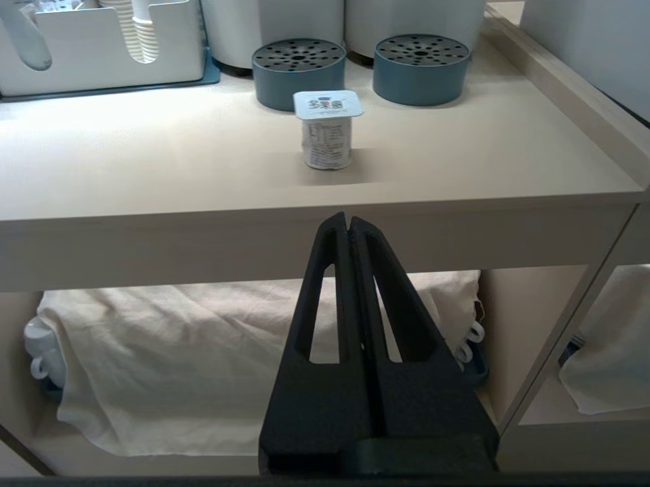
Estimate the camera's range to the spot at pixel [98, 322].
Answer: approximately 712 millimeters
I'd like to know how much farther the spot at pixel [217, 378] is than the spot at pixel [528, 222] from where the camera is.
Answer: approximately 309 millimeters
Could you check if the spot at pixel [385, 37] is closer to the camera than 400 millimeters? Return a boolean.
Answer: false
